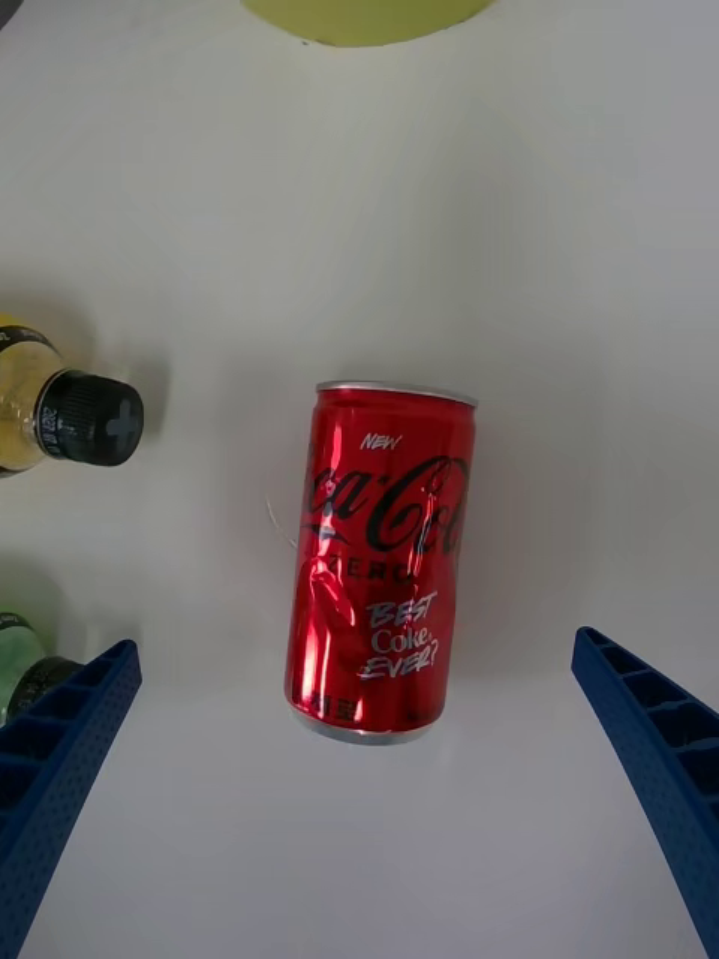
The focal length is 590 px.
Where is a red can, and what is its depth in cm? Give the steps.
Position in the image: (379, 562)
Endpoints: (360, 739), (397, 389)
Apparent size = sqrt((397 - 360)^2 + (739 - 389)^2) = 352 px
True size ≈ 10.0 cm
Depth = focal length * true size / apparent size = 590 * 10.0 / 352 = 16.8 cm
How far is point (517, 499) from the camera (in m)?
0.210
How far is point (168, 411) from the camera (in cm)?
23.4
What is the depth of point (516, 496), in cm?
21.0
